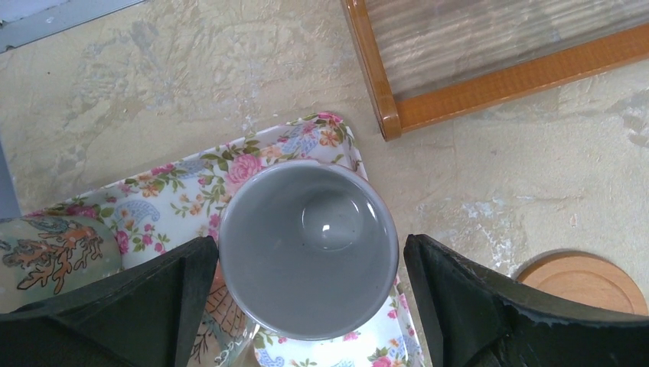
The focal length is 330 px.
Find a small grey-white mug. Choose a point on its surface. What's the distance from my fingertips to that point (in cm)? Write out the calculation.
Where the fingertips would meet: pixel (312, 242), depth ≈ 14.8 cm
Small grey-white mug: pixel (309, 241), depth ≈ 20.2 cm
Forward = object depth − fingertip depth = 20.2 − 14.8 = 5.4 cm
Right of the fingertips ≈ -0.4 cm
Down from the fingertips ≈ 0.9 cm
Distance = √(forward² + right² + down²) = √(5.4² + (-0.4)² + 0.9²) = 5.5 cm
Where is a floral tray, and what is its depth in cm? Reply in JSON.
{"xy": [158, 208], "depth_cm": 26.3}
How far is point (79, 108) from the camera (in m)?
0.27
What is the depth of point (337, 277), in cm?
17.5
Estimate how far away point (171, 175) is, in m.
0.26
